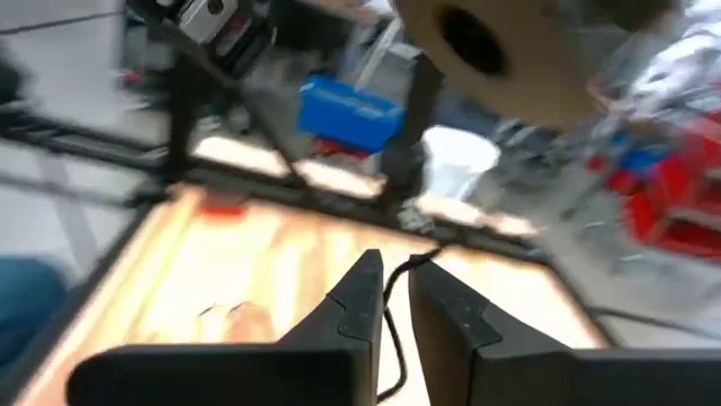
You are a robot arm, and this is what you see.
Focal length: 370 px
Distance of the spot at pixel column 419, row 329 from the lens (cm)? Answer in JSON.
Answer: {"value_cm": 8.9}
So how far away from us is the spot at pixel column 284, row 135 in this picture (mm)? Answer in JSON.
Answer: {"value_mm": 2598}
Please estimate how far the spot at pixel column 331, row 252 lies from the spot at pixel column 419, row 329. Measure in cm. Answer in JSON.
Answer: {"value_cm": 47.1}
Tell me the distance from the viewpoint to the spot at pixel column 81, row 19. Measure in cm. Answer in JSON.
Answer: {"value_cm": 306.9}
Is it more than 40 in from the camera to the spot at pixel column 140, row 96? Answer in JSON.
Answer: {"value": true}
